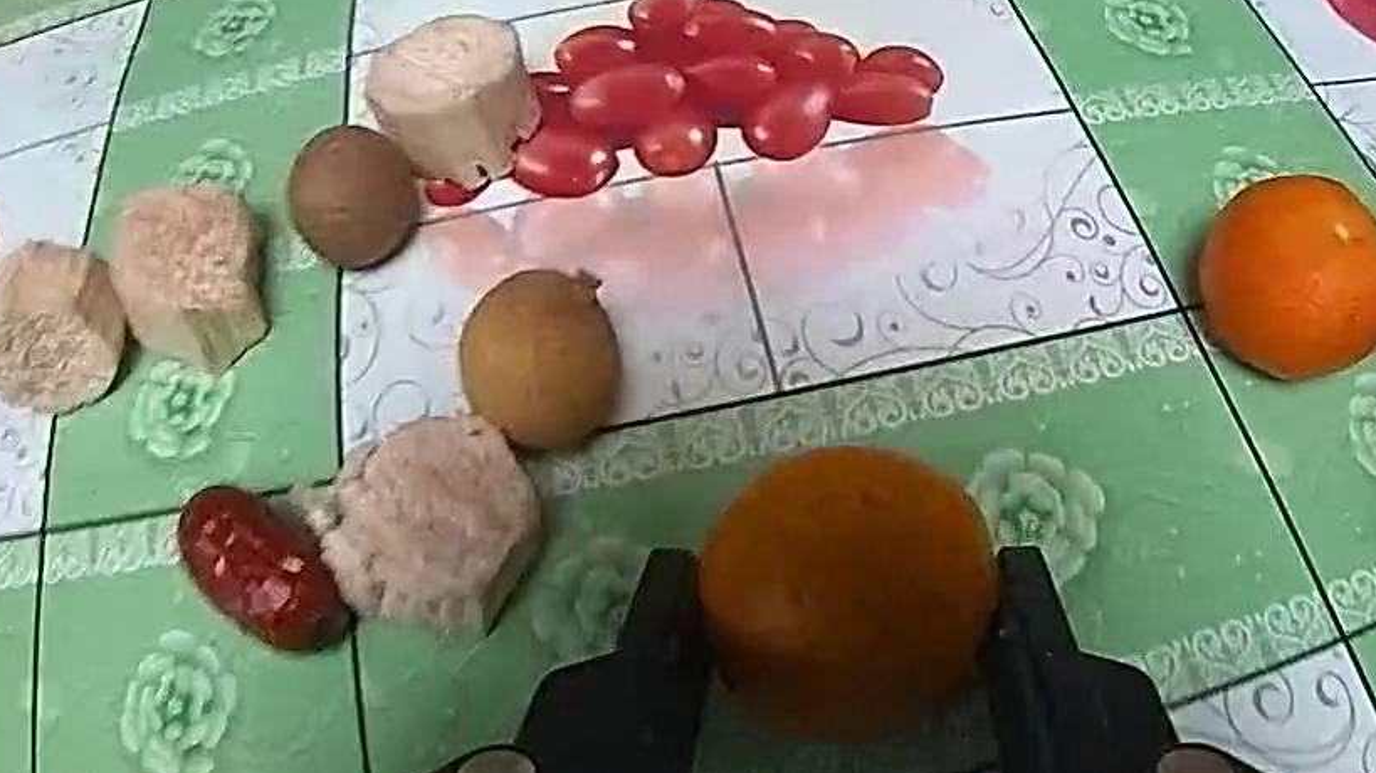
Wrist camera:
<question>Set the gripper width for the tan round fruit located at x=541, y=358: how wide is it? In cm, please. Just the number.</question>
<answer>2.2</answer>
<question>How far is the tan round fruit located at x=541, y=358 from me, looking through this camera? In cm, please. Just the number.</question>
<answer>13.3</answer>
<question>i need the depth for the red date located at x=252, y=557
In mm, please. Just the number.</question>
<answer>116</answer>
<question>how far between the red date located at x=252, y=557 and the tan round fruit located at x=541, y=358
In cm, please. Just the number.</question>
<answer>4.8</answer>
